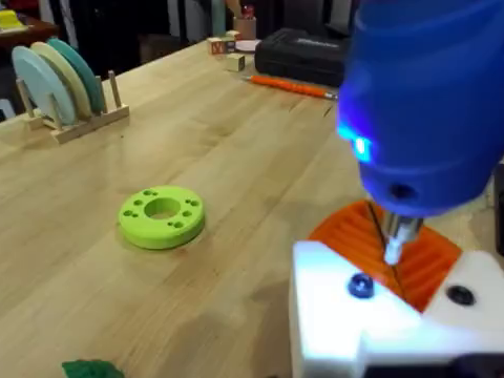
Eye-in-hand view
Prompt: For my lab report, what is the width of the lime-green disc in cm? Reply in plain English.
Response: My estimate is 8.7 cm.

Prompt: What's the camera's distance to the lime-green disc in cm? Reply in plain English.
Response: The camera is 42.0 cm from the lime-green disc.

